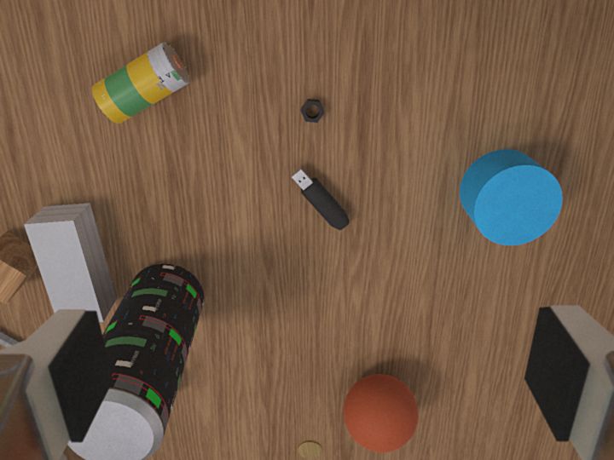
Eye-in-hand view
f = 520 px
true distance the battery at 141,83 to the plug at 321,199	5.1 inches
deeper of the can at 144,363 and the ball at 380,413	the ball
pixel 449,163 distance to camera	13.5 inches
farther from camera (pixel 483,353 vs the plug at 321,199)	pixel 483,353
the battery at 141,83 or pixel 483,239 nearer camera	the battery at 141,83
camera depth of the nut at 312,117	12.8 inches
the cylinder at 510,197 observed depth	12.5 inches
